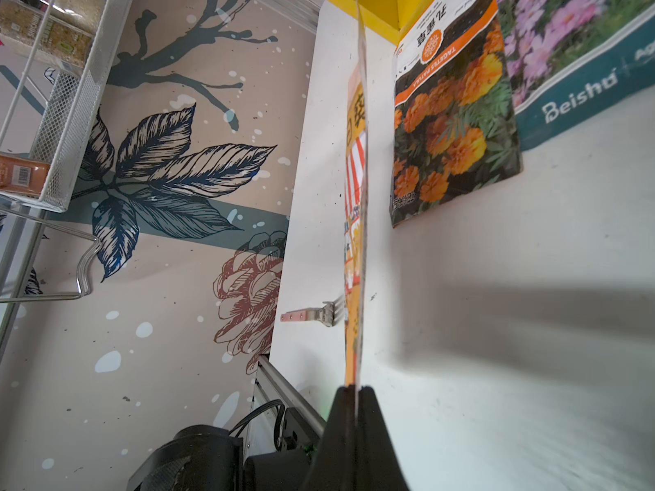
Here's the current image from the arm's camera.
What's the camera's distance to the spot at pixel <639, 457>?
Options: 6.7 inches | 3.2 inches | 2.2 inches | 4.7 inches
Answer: 3.2 inches
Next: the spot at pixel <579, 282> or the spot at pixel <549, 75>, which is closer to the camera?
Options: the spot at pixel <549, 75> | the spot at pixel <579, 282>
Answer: the spot at pixel <579, 282>
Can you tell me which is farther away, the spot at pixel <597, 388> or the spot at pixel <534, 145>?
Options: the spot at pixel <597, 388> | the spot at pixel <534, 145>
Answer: the spot at pixel <534, 145>
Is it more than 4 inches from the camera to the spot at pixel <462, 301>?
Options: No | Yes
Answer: Yes
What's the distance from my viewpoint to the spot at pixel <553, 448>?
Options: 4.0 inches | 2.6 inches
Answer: 4.0 inches
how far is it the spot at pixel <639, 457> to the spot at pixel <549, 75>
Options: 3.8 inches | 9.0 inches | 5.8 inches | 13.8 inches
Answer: 5.8 inches
